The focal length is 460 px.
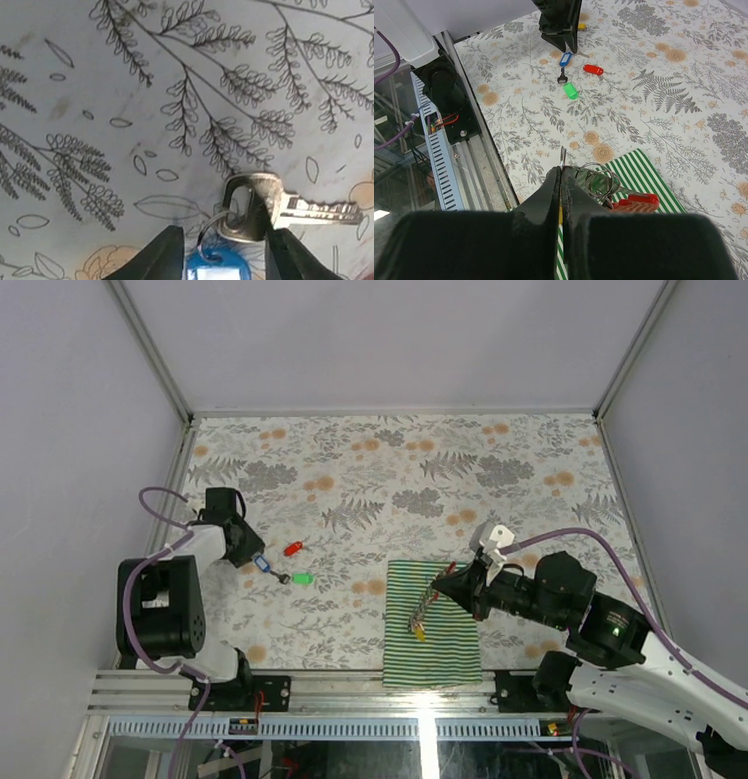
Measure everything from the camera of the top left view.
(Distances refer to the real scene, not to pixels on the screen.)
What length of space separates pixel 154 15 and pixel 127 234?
0.217ft

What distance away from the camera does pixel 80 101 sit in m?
0.13

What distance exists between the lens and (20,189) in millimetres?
136

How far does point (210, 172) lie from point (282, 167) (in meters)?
0.02

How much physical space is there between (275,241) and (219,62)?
5.4 centimetres

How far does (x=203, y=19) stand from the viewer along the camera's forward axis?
127 mm

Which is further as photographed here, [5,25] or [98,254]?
[98,254]

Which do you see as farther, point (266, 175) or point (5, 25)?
point (266, 175)

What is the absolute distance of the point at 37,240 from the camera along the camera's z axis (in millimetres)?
143

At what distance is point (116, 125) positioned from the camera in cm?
13.4

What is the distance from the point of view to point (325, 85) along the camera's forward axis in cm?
13.8

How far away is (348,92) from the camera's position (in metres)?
0.14

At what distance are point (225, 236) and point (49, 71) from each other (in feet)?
0.24

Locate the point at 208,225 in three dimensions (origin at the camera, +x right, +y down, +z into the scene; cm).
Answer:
(0.7, 2.8, 14.8)

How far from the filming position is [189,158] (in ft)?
0.46

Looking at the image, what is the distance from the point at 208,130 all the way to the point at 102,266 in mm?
56

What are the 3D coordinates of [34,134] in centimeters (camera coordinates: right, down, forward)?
(-4.1, -0.1, 13.1)

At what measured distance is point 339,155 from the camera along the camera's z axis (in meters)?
0.15

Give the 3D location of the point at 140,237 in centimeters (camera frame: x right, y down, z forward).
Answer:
(-1.5, 3.1, 14.7)

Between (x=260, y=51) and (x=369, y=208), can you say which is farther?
(x=369, y=208)
